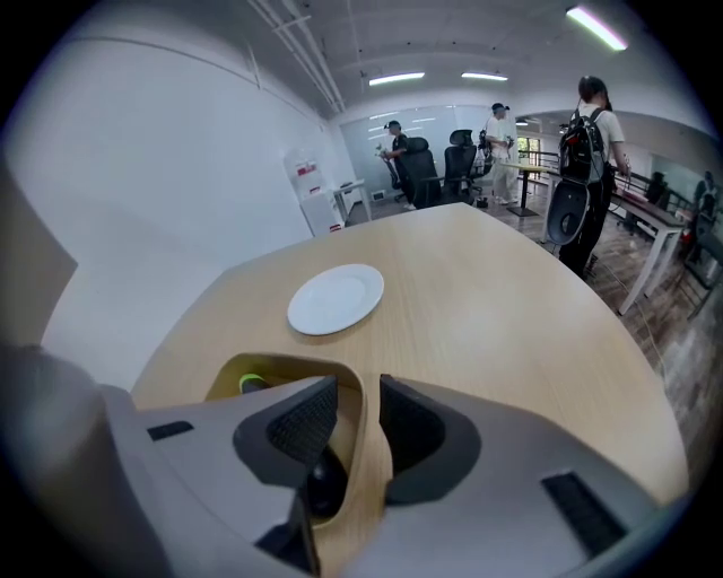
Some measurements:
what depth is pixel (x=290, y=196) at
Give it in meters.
1.324 m.
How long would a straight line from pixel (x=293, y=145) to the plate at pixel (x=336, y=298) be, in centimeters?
208.1 cm.
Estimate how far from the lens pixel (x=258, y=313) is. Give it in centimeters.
29.2 cm.
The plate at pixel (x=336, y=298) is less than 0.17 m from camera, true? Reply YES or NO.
NO.
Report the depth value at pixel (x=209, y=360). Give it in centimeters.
22.5 cm.
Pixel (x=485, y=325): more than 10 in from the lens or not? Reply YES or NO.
NO.
